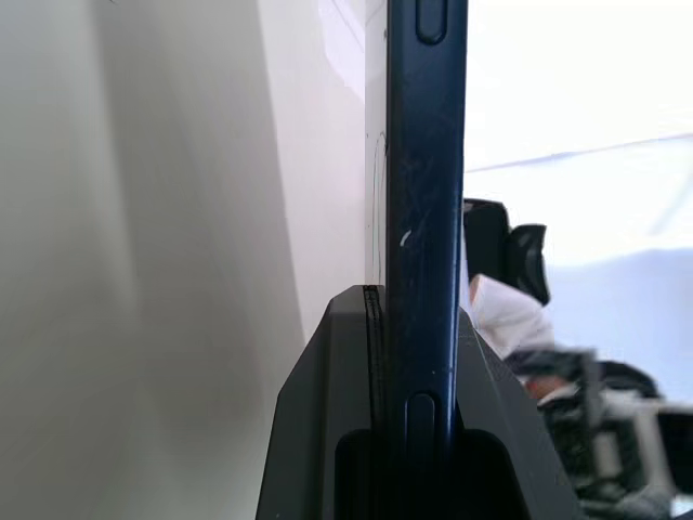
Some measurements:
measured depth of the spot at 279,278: 155 mm
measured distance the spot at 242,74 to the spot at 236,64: 4 mm
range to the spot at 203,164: 120 mm
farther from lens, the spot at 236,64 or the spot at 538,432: the spot at 236,64
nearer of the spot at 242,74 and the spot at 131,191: the spot at 131,191
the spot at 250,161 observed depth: 144 mm
